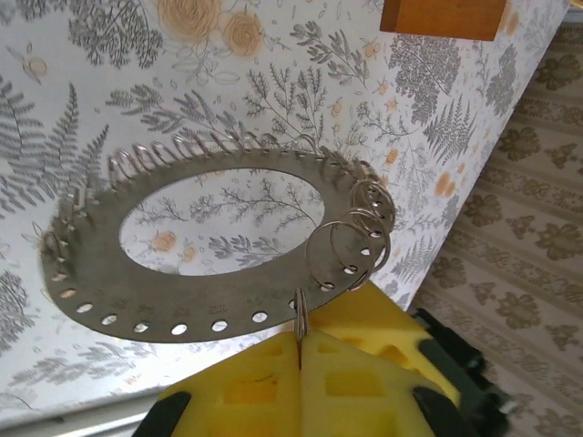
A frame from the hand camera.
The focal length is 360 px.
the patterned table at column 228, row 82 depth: 25.1cm.
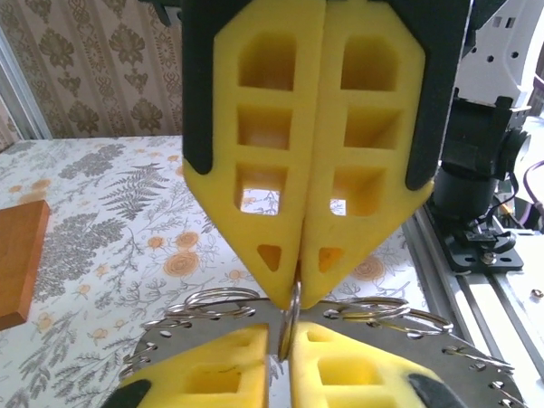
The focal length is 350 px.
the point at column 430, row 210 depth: 42.5cm.
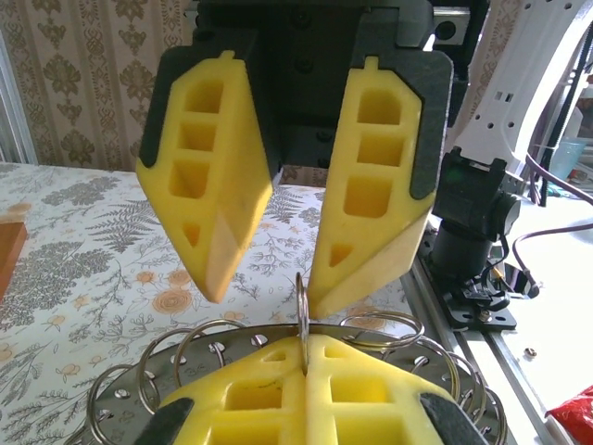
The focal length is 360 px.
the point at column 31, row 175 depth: 63.5cm.
